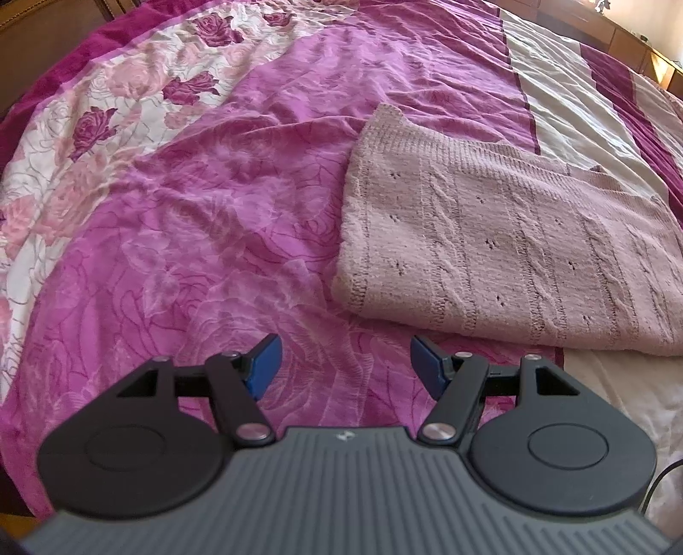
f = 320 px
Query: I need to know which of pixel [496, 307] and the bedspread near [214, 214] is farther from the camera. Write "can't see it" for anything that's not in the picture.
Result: The bedspread near [214, 214].
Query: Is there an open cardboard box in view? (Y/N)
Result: N.
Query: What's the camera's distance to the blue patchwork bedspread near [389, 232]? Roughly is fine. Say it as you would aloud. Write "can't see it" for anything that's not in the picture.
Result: can't see it
